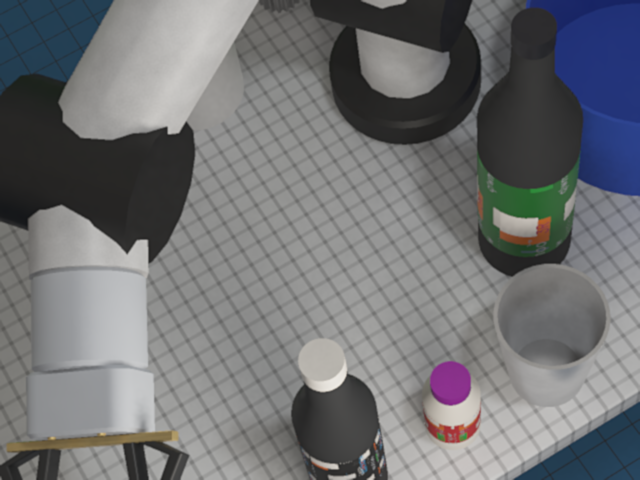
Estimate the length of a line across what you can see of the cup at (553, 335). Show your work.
Real size ≈ 8.2 cm
Opposite edges: (494, 306), (596, 357)
Size in the image = √((596 − 494)² + (357 − 306)²) = 114 px
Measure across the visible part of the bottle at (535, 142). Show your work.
Real size ≈ 7.3 cm
Opposite edges: (477, 142), (580, 142)
Size in the image = 580 − 477 = 103 px
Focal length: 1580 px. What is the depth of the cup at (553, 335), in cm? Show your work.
Distance from the camera = focal length × real size ÷ size in the image = 1580 × 8.2 ÷ 114 = 113.6 cm
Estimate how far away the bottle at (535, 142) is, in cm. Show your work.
Distance from the camera = focal length × real size ÷ size in the image = 1580 × 7.3 ÷ 103 = 112.0 cm
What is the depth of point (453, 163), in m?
1.336
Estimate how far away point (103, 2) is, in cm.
251.2
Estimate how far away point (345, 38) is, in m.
1.362
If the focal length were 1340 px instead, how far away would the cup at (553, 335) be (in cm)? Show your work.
Distance from the camera = focal length × real size ÷ size in the image = 1340 × 8.2 ÷ 114 = 96.4 cm
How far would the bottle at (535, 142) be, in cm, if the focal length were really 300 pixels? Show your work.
Distance from the camera = focal length × real size ÷ size in the image = 300 × 7.3 ÷ 103 = 21.3 cm
